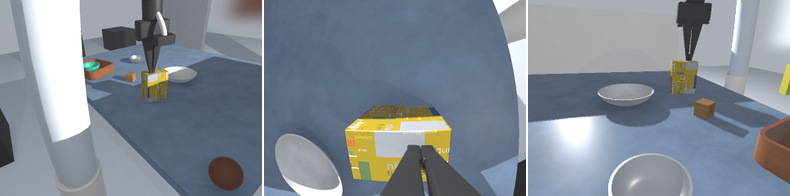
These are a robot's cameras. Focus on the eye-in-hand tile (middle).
1. from the fingertips, is the bowl under 50 cm away
Return JSON.
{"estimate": true}
